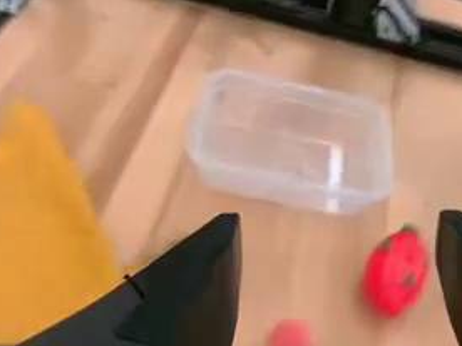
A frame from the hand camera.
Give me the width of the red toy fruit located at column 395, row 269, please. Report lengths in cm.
5.7 cm

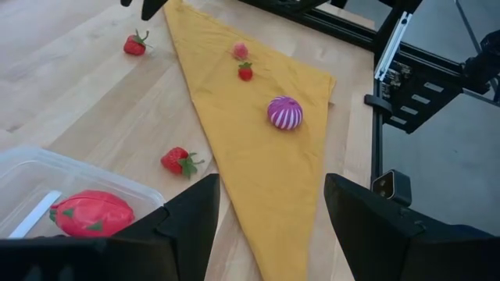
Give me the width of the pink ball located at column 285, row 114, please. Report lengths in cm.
5.4 cm

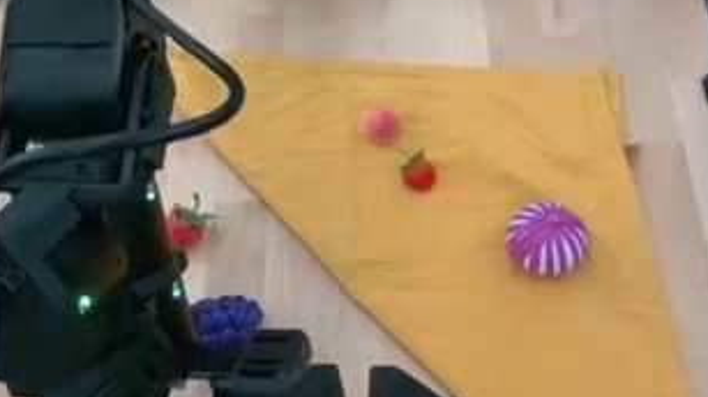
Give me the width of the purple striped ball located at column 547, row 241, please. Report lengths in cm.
5.4 cm

